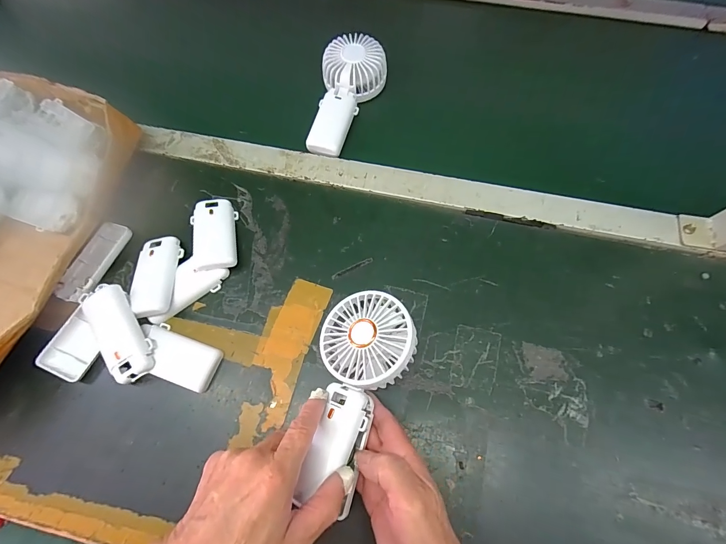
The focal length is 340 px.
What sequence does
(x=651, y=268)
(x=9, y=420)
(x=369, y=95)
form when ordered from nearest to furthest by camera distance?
(x=9, y=420), (x=651, y=268), (x=369, y=95)

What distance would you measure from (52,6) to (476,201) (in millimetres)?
1021

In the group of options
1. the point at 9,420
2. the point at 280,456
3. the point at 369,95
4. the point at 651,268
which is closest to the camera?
the point at 280,456

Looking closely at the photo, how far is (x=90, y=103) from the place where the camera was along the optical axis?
392 millimetres

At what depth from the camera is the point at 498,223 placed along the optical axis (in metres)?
0.41

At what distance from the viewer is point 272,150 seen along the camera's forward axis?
43.9cm

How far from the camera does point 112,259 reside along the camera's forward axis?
1.246ft

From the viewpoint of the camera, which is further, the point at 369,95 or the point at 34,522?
the point at 369,95

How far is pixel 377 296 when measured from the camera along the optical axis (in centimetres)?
32.7

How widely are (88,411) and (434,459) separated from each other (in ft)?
1.10

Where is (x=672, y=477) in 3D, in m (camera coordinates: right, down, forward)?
(0.278, 0.185, 0.308)

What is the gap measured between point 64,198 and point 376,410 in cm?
42.3

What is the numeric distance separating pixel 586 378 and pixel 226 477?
1.100 ft

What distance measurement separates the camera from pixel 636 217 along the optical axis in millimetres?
392

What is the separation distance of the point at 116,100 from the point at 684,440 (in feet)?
3.80

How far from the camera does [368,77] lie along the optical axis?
1.491ft

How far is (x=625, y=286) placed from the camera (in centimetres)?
37.7

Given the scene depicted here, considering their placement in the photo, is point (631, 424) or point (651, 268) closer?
point (631, 424)

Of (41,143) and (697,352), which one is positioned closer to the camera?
(697,352)

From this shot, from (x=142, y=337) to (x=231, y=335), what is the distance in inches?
3.20

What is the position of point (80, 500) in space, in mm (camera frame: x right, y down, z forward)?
(-251, 203, 305)

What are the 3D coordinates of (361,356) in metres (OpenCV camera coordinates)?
(-0.001, 0.074, 0.302)

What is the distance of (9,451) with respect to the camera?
12.68 inches
